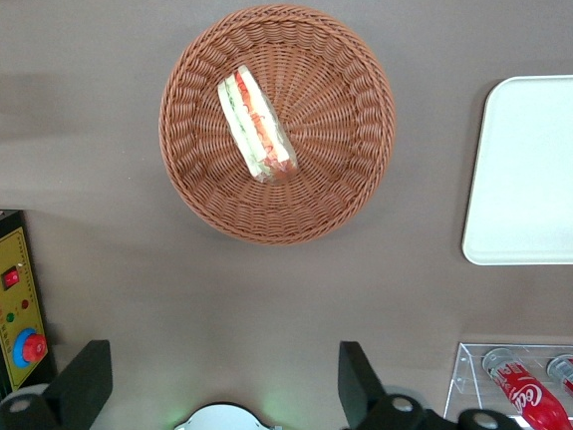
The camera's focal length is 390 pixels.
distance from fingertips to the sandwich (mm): 319
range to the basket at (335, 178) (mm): 540
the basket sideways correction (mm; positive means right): 124
